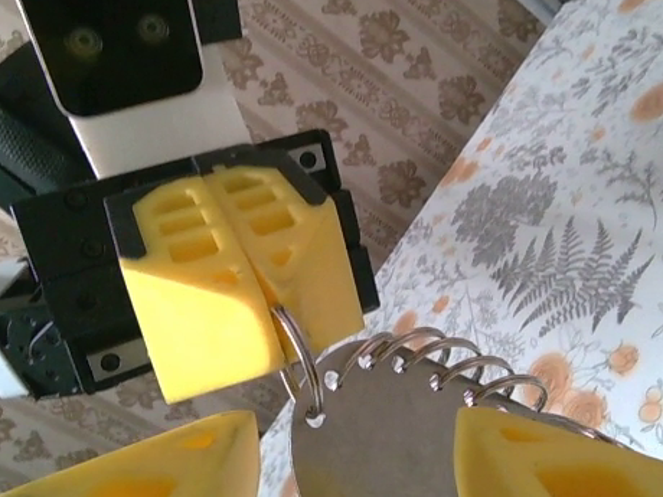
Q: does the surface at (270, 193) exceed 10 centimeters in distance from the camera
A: yep
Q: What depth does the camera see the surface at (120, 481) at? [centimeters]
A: 7.3 centimeters
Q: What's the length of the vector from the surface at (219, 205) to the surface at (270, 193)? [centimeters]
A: 1.3 centimeters
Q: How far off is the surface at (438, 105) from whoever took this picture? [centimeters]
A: 75.9 centimeters
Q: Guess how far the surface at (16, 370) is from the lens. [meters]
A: 0.279 meters
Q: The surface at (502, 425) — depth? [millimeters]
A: 82 millimeters
